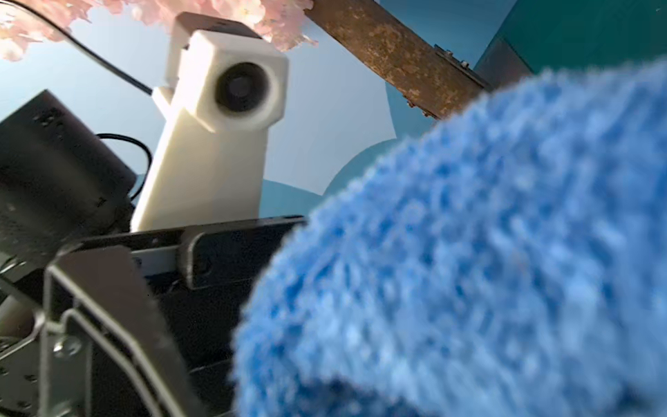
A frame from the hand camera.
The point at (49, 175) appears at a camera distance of 0.22 m.
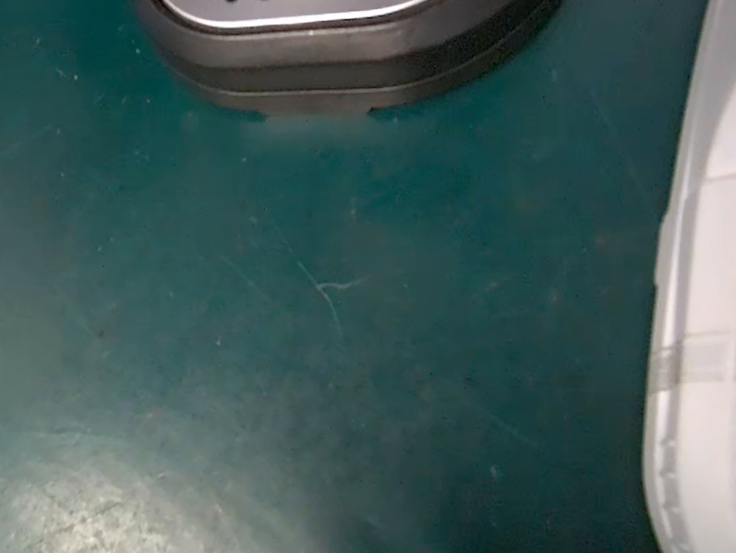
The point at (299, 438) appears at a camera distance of 0.15 m.
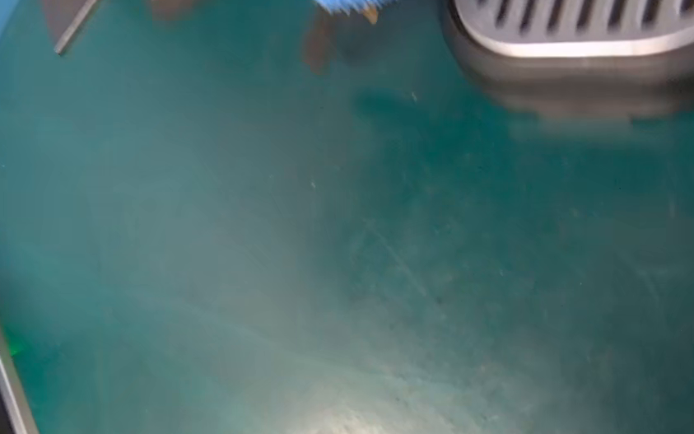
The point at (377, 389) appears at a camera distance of 0.21 m.
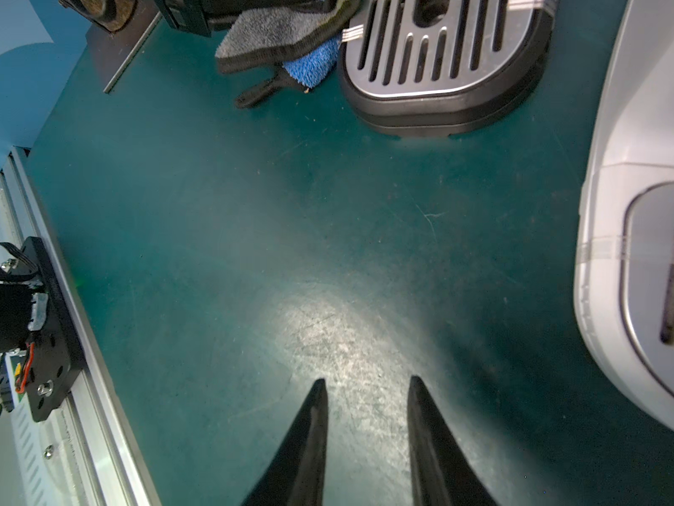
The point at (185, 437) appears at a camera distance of 0.21 m.
